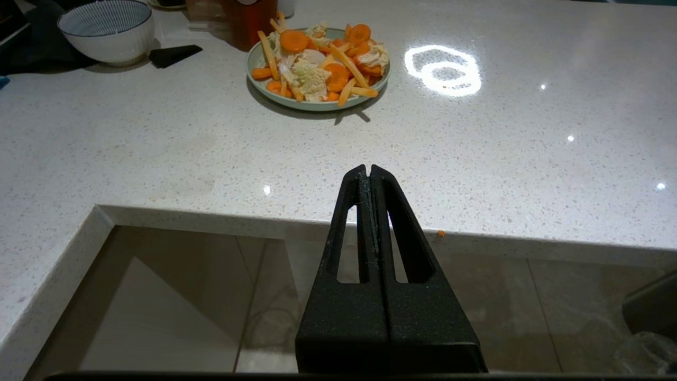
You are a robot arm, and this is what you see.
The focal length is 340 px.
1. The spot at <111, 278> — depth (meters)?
0.403 meters
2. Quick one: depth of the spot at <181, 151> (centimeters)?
39.1 centimeters
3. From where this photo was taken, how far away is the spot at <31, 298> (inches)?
11.0 inches
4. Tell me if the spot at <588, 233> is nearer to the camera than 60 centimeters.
yes
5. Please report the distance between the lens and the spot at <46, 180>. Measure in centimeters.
36.0 centimeters
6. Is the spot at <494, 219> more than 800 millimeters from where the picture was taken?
no
